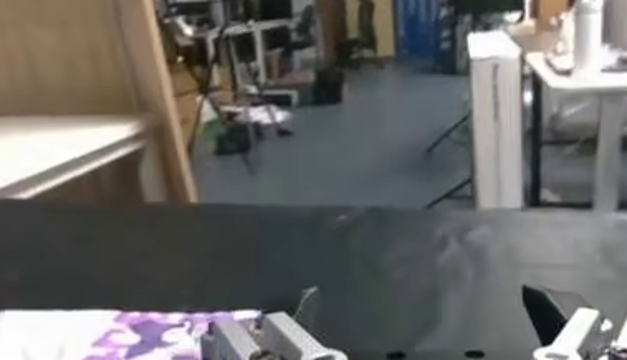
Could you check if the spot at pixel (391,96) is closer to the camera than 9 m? Yes.
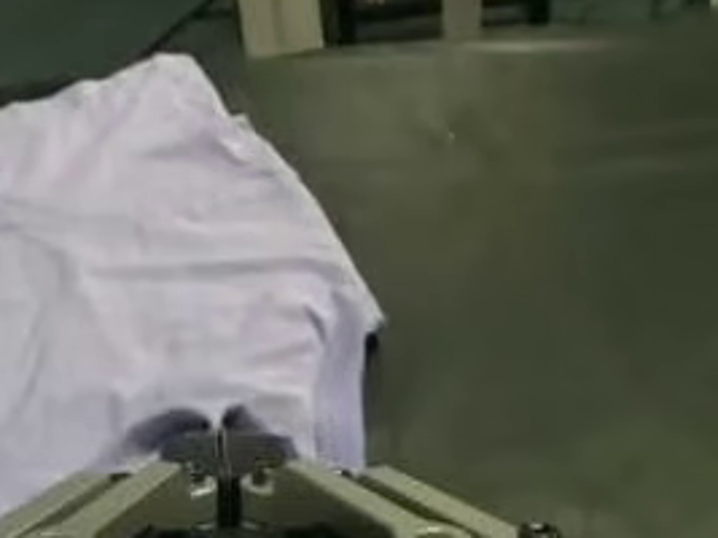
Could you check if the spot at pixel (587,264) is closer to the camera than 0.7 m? Yes.
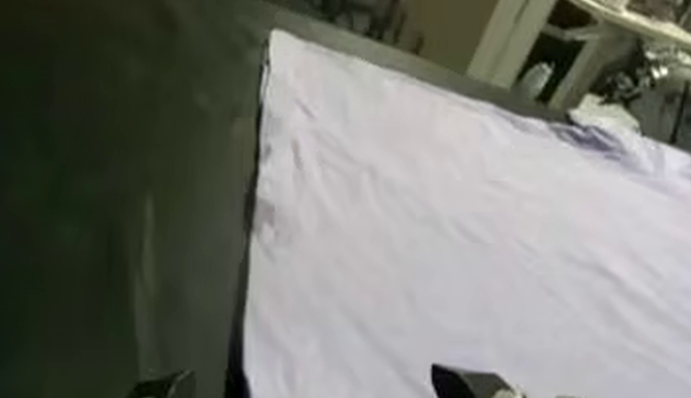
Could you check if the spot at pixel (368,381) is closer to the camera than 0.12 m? No.
